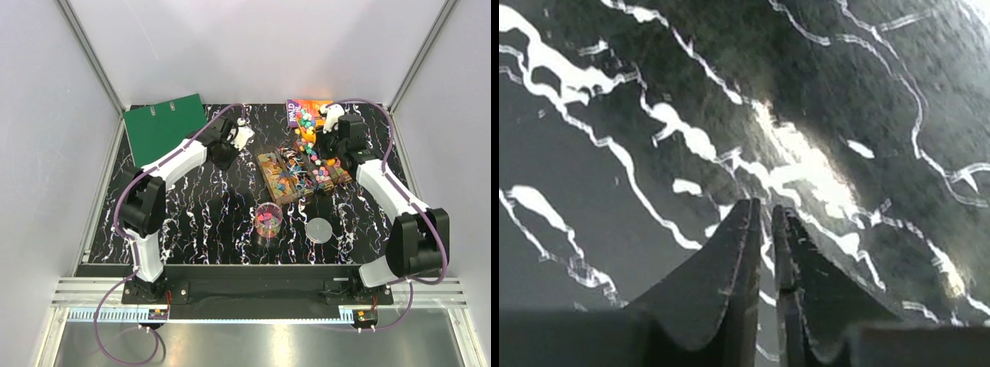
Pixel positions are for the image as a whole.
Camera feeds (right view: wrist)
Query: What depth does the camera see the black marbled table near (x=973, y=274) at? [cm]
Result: 23.4 centimeters
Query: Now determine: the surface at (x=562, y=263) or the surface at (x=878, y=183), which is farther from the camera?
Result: The surface at (x=562, y=263)
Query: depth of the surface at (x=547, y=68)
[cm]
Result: 22.9 centimeters
